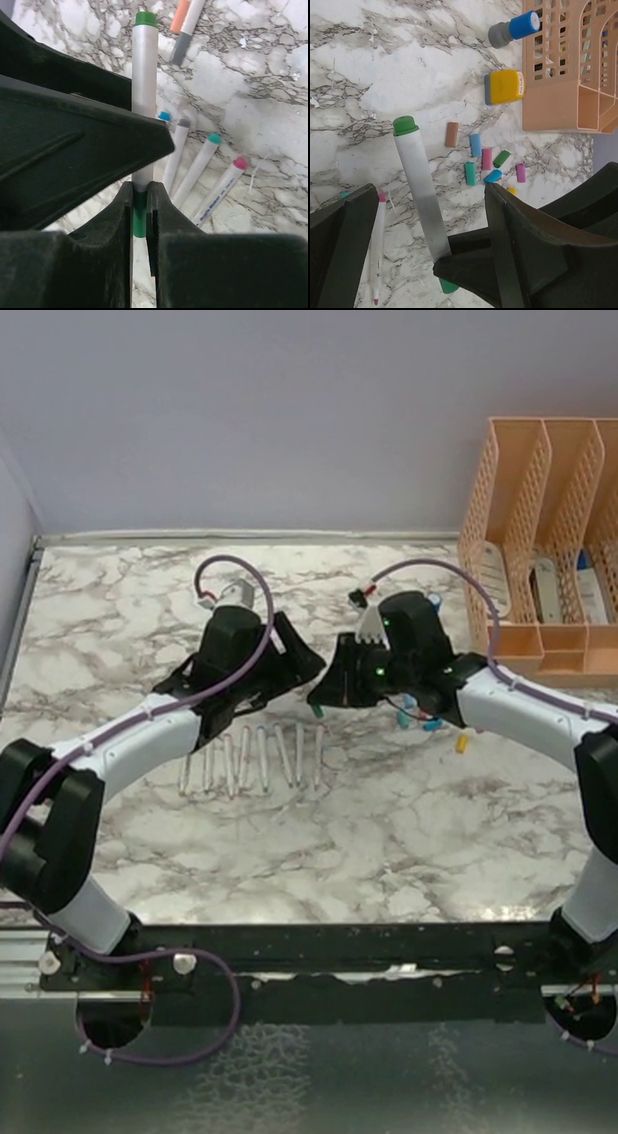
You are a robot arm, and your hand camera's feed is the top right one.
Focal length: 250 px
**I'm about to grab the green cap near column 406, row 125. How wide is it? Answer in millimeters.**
11 mm

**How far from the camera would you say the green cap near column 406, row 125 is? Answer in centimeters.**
12.2 cm

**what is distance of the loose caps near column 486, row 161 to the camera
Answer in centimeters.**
35.4 cm

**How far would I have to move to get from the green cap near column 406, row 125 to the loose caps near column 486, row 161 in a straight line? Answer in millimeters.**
247 mm

